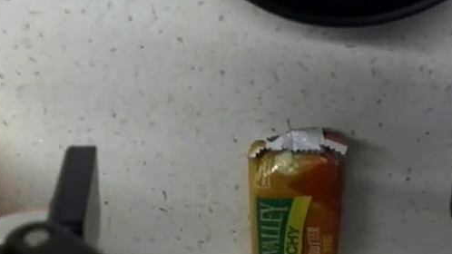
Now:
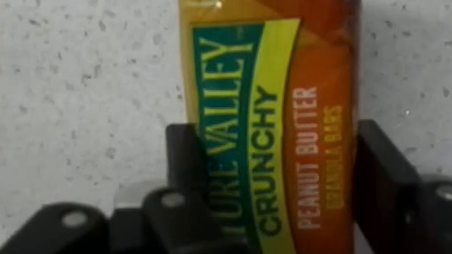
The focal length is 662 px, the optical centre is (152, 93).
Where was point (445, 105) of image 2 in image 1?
out of view
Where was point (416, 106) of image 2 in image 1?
[433, 253]
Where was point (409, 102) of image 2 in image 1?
[429, 251]
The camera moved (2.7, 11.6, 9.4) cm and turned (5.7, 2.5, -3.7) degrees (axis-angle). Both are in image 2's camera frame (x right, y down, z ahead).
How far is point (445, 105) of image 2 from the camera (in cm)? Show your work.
Same point in image 1: out of view, so can't triangulate
Depth ≈ 22.8 cm
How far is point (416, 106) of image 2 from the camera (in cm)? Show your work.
Same point in image 1: (433, 253)
Lens distortion: small
With the camera's turn undone = (433, 253) rotated by (-5.7, -2.5, 3.7) degrees = (394, 339)
Parallax in y = 339 - 106 = 233 px
Pixels from centre = 339 - 93 = 246 px
Depth = (focal length · move down - pixels from centre · move ahead) / parallax = (662 · 11.6 - 246 · 9.4) / 233 = (7679.2 - 2312.4) / 233 = 5366.8 / 233 = 23.0 cm
